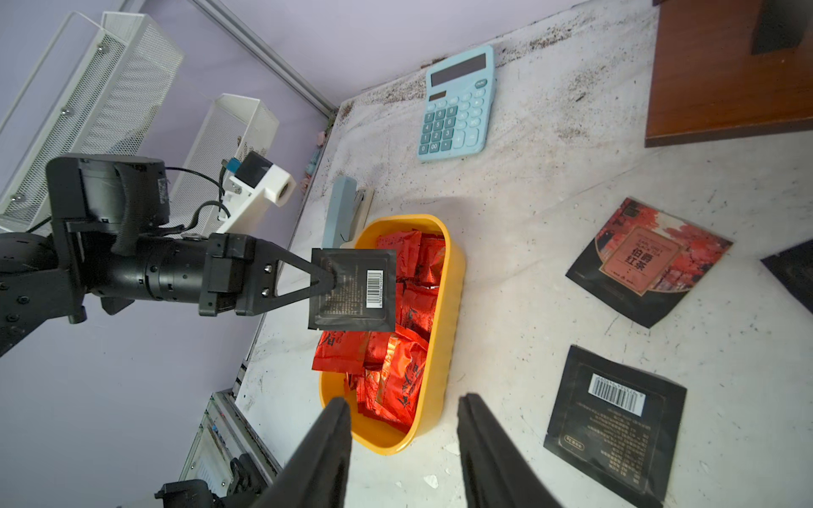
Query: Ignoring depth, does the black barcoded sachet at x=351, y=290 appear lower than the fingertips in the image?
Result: no
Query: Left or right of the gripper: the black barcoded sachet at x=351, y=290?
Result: left
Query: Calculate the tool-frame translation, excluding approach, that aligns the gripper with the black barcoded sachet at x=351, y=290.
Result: 5.2 cm left, then 7.6 cm down
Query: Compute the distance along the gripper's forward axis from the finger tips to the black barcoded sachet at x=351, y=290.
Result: 17.6 cm
